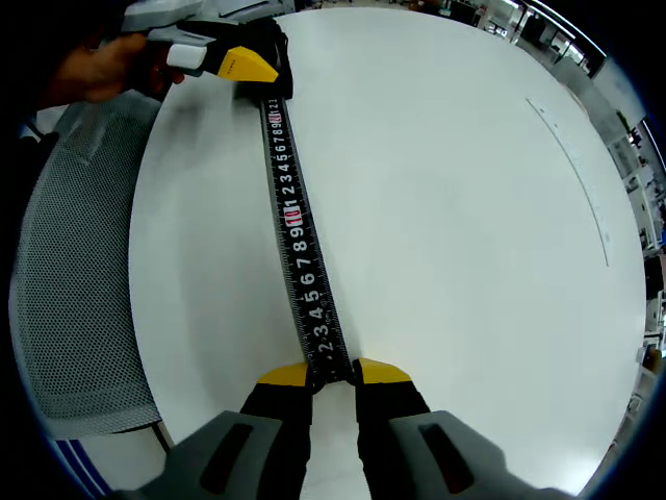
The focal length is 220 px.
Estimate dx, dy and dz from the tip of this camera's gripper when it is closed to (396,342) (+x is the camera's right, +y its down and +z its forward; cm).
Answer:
(3.4, -0.9, 0.1)

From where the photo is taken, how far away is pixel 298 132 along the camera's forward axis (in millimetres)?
160

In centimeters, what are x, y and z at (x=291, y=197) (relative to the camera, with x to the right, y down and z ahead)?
(-2.8, -3.8, 13.3)

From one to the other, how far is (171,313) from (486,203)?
0.265 meters

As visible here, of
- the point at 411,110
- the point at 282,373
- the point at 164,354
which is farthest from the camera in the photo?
the point at 411,110

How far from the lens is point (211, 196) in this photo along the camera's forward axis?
0.151 meters

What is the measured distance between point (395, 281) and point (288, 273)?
0.066 meters

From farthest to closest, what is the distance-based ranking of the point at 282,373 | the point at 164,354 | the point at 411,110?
the point at 411,110 → the point at 164,354 → the point at 282,373

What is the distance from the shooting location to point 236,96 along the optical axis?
0.177 metres

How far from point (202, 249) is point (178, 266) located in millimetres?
27

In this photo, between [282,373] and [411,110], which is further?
[411,110]

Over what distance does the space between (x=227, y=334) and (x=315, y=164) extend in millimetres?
137

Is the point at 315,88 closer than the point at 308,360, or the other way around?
the point at 308,360

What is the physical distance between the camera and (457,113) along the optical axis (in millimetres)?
166

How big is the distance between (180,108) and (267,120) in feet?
0.572

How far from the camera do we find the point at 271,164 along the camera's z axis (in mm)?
138

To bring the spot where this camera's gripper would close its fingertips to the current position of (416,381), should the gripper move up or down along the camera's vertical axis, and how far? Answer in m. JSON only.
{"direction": "down", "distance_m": 0.019}

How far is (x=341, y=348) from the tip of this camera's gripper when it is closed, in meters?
0.019

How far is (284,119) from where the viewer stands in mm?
153

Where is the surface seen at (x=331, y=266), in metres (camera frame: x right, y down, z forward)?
(-0.003, 0.005, 0.137)

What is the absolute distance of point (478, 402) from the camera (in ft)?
0.372

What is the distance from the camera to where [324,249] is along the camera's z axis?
0.457 ft

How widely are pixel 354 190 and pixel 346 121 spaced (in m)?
0.071

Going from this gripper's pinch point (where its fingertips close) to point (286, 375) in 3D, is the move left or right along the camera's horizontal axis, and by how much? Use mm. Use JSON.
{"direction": "left", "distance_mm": 26}

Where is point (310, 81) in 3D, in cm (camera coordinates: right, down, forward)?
(-2.8, -18.6, 17.7)

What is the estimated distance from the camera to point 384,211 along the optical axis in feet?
0.472

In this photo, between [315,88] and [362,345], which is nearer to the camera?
[362,345]
